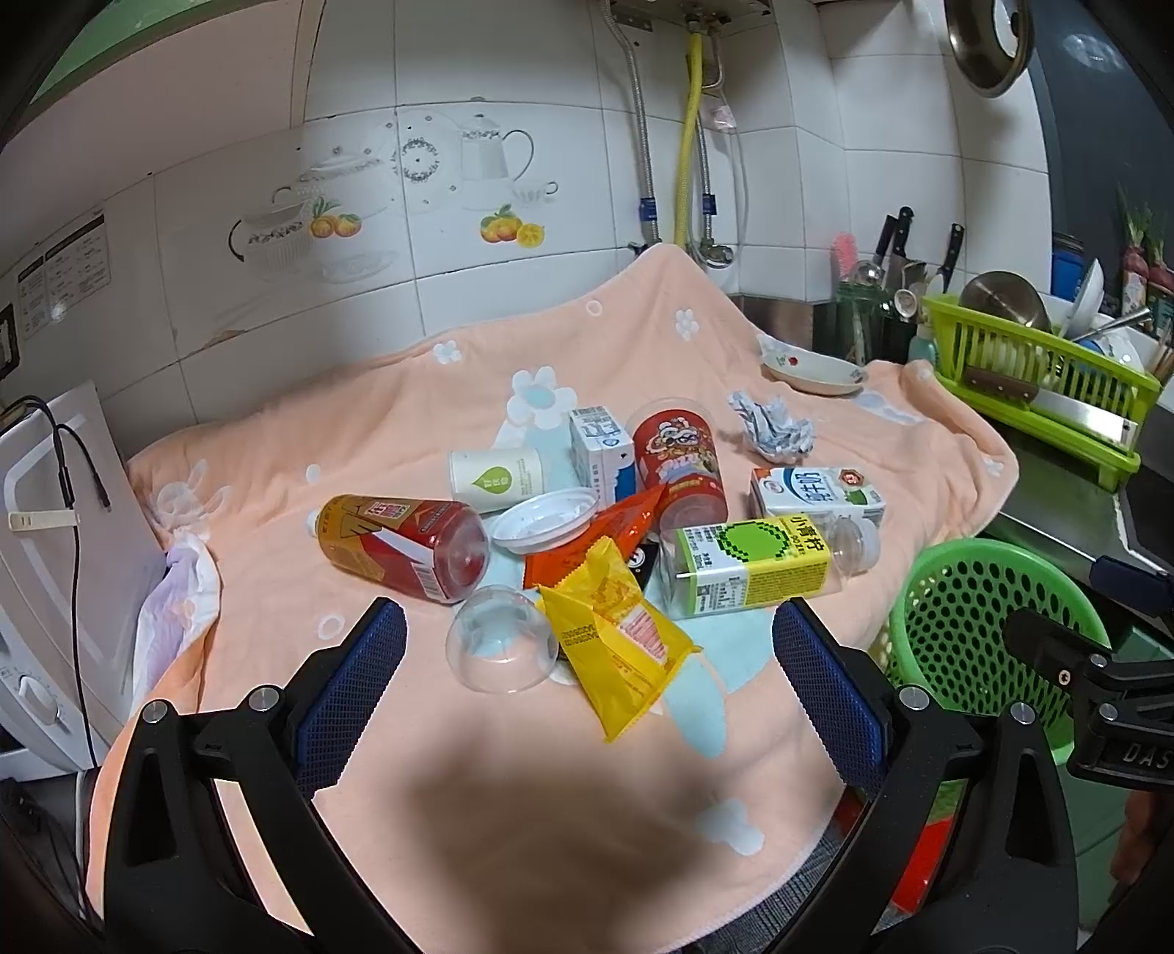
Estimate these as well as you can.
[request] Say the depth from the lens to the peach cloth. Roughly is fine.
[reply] 174 millimeters.
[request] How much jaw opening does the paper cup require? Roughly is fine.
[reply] 54 millimeters.
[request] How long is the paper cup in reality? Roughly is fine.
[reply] 84 millimeters.
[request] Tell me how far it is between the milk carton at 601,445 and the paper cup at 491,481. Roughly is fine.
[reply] 101 millimeters.
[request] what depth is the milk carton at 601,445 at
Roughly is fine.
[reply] 385 millimeters.
